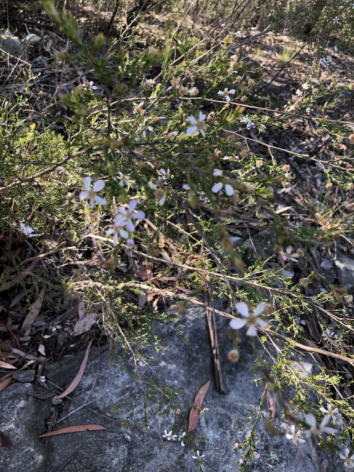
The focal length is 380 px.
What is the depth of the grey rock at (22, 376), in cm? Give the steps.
Opposite edges: (12, 375), (34, 375)
True size ≈ 3.6 cm
Size in the image = 34 - 12 = 22 px
Distance from the camera = focal length · true size / size in the image = 380 · 3.6 / 22 = 62.2 cm
